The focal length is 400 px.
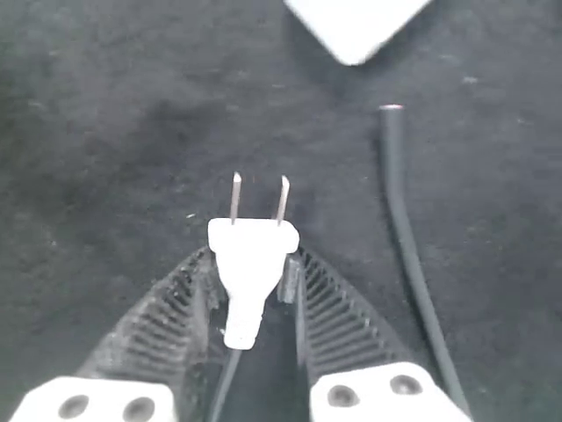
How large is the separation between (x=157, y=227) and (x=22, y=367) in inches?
2.52

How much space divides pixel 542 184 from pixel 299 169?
76 mm

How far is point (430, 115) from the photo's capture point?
123 mm

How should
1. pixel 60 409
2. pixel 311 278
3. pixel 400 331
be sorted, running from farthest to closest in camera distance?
pixel 400 331
pixel 311 278
pixel 60 409

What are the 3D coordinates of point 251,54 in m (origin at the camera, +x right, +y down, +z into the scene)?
(-0.007, -0.045, 0.120)

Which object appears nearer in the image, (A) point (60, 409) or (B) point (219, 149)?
(A) point (60, 409)

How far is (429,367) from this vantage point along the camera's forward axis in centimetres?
13.1

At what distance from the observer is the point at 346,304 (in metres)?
0.098

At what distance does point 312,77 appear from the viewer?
0.121 m

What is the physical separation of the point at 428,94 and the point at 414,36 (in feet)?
0.058

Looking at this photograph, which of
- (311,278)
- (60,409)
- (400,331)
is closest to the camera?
(60,409)

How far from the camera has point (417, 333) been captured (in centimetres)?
13.0

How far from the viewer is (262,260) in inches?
4.54

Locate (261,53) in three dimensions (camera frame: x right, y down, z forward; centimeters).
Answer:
(-0.4, -4.6, 12.0)

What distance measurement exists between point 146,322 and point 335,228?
0.206 ft

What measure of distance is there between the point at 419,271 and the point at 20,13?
0.475 ft

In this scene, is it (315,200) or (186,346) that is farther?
(315,200)

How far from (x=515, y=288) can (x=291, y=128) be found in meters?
0.088

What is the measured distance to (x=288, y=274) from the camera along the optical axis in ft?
0.376

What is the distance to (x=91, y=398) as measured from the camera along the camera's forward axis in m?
0.071

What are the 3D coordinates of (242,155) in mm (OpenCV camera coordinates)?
(-10, -16, 123)

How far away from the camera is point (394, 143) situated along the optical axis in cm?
12.3
